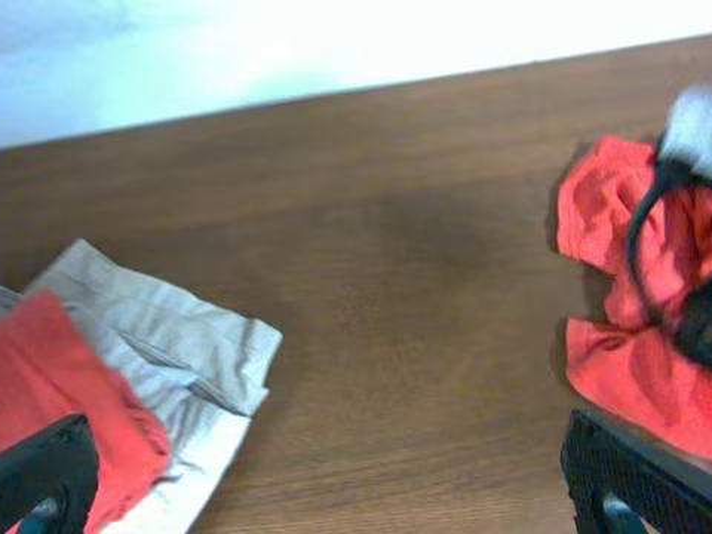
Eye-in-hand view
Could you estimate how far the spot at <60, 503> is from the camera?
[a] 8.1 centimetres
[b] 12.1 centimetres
[a] 8.1 centimetres
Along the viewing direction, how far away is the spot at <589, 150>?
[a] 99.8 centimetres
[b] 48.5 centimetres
[b] 48.5 centimetres
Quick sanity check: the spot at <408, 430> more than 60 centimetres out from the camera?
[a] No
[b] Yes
[a] No
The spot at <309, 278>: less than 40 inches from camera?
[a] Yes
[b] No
[a] Yes
